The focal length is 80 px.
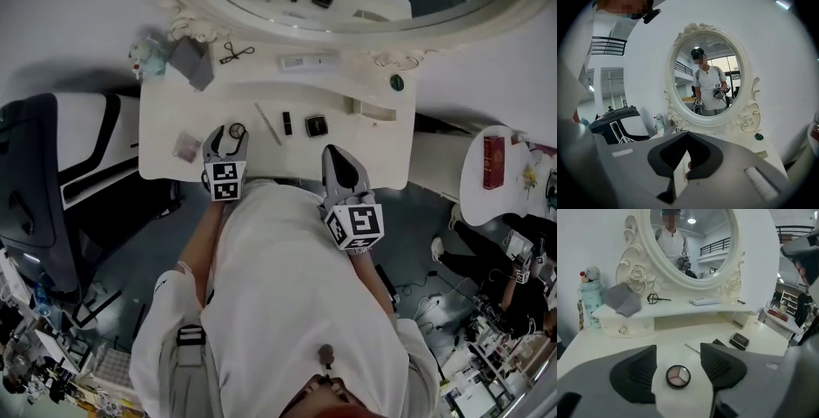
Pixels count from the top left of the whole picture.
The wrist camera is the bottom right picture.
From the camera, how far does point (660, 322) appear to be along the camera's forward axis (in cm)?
31.7

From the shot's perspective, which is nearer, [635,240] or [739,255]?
[635,240]

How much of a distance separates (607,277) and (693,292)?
1.175ft

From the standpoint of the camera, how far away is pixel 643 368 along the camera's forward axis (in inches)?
2.43

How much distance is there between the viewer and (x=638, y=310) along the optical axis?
0.190m

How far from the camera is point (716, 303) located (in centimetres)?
36.7

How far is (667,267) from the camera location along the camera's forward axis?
25.6 centimetres

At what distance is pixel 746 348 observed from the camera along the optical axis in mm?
235

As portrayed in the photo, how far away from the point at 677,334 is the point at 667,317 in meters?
0.116

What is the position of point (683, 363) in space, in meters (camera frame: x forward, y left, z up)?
(0.182, 0.008, -0.125)

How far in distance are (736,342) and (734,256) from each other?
43.0cm

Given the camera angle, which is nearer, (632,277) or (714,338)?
(632,277)

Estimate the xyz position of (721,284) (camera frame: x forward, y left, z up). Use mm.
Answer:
(410, -189, 154)

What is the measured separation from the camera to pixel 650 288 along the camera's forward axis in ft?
0.899

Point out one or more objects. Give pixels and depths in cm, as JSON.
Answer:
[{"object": "compact", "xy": [678, 377], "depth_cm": 14.4}]

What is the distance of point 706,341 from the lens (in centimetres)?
27.0

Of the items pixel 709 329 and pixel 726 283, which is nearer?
pixel 709 329

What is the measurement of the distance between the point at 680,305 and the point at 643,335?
16.0 cm
